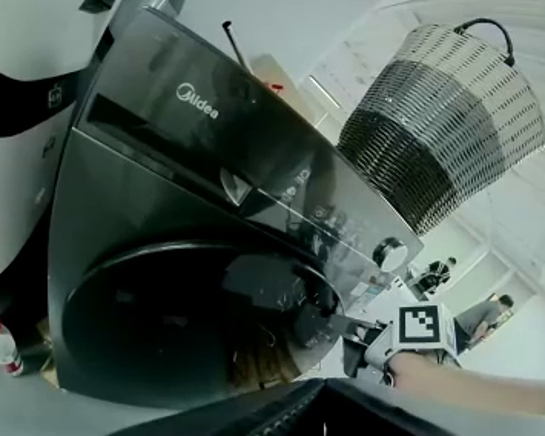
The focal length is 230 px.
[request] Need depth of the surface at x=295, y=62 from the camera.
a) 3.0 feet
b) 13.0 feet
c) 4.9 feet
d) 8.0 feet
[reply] c
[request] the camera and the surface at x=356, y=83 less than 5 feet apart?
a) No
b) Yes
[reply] a
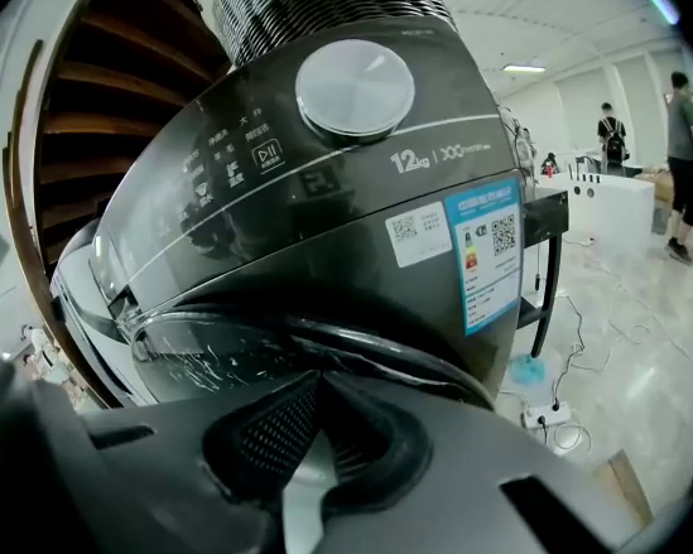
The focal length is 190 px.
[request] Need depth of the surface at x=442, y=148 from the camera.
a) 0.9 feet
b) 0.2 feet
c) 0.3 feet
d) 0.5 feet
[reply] c
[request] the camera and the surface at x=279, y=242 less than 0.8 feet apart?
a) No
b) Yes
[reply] b
